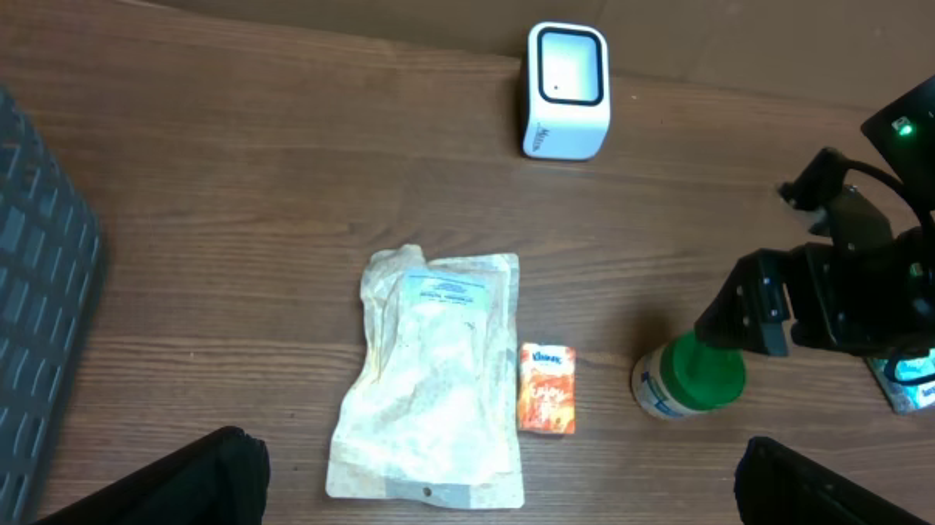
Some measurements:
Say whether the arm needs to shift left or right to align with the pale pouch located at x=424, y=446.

Left

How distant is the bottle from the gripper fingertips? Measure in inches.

Approx. 13.8 inches

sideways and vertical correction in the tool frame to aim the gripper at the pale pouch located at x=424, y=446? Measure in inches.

Left by 2.3 inches, down by 8.9 inches

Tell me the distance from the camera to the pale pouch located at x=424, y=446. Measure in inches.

Approx. 15.9 inches

